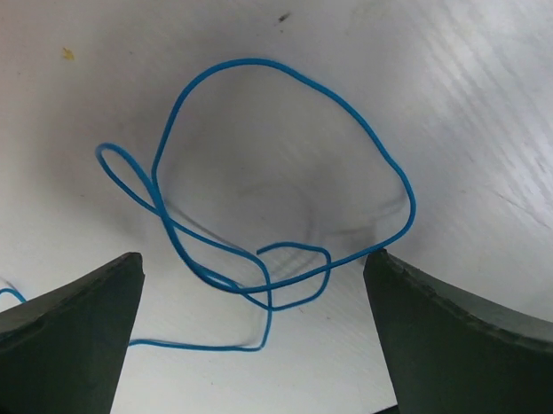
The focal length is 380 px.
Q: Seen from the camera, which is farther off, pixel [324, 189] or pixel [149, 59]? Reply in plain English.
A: Farther: pixel [324, 189]
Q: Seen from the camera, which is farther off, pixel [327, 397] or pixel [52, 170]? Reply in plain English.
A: Farther: pixel [327, 397]
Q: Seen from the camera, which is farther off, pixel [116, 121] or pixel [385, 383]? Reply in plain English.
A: Farther: pixel [385, 383]
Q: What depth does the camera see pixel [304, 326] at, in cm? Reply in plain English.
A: I'd estimate 18.3 cm.
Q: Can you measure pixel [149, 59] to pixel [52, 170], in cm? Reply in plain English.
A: I get 6.3 cm.
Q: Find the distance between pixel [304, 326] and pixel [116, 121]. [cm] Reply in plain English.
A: 12.3 cm or so.
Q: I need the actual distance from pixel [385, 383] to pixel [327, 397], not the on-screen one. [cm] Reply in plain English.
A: roughly 3.4 cm
